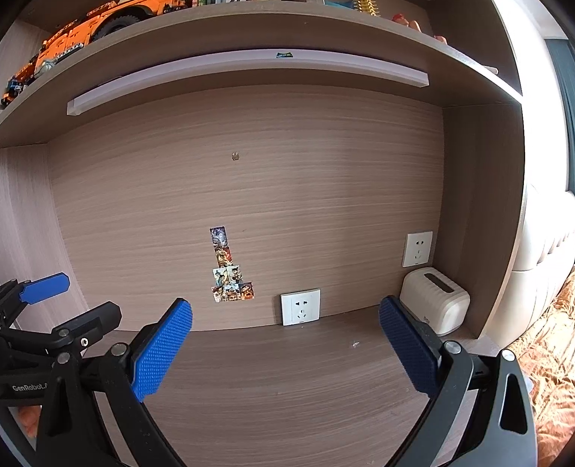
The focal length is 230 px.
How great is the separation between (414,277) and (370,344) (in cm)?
19.1

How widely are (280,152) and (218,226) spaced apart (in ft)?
0.562

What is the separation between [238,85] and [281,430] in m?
0.549

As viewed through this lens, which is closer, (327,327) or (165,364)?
(165,364)

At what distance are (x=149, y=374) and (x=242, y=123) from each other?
1.242 feet

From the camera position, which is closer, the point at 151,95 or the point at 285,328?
the point at 151,95

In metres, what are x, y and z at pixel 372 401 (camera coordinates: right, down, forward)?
(0.139, 0.273, 0.283)

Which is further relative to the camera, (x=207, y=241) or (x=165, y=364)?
(x=207, y=241)

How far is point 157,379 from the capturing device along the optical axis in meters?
0.067

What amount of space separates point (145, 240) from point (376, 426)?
20.46 inches

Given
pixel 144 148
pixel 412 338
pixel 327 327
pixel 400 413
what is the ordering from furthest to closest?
pixel 327 327 → pixel 144 148 → pixel 400 413 → pixel 412 338

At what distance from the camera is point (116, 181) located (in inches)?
13.50

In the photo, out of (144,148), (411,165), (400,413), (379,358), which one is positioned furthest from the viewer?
(411,165)

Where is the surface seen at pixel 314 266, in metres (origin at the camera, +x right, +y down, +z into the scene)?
(0.054, 0.067, 0.464)

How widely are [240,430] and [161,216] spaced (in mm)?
391

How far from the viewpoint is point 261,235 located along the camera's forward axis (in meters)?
0.426

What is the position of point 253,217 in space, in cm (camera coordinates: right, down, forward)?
(-6.2, -2.9, 41.2)

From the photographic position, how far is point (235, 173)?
1.253ft

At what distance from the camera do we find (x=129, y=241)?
1.260ft

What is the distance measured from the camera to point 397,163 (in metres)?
0.422

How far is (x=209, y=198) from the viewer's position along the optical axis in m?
0.388

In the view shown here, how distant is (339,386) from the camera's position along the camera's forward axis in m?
0.324

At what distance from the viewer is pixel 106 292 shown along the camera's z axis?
1.336ft
